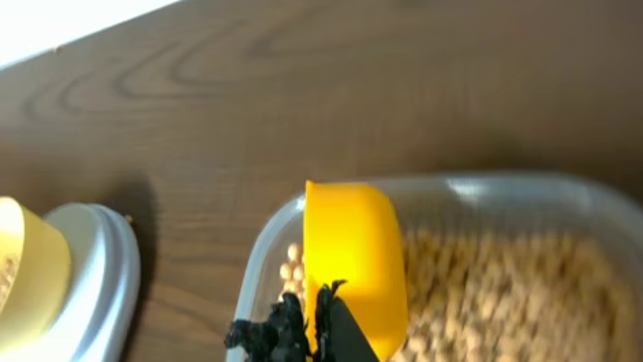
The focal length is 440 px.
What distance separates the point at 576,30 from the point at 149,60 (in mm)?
396

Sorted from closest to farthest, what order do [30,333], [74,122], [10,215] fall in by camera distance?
[30,333] → [10,215] → [74,122]

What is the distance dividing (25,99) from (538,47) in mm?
636

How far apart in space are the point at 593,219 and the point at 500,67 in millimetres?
146

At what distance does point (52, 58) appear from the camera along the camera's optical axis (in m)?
0.607

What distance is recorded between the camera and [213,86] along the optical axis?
0.396 meters

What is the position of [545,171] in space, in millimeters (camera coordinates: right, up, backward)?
(116, 5, -235)

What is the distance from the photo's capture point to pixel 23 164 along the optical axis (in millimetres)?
513

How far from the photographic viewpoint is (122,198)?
391 mm

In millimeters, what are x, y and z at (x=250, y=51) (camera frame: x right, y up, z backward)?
(-64, 116, -392)

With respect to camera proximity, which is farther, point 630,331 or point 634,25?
point 634,25

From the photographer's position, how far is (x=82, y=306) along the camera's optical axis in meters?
0.300

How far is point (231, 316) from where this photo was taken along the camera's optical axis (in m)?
0.285

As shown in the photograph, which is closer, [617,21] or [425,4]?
[617,21]

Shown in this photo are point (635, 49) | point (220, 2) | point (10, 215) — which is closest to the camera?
point (635, 49)

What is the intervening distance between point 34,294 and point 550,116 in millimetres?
338

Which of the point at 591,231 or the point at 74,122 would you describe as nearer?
the point at 591,231

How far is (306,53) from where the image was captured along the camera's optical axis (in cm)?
35.7

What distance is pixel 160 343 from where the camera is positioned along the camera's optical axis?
0.993 ft

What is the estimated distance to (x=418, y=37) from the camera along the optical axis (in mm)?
311

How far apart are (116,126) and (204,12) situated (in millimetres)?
150

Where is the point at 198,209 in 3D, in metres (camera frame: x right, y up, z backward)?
(-0.096, -0.022, -0.340)

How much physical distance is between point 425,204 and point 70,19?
0.566 m
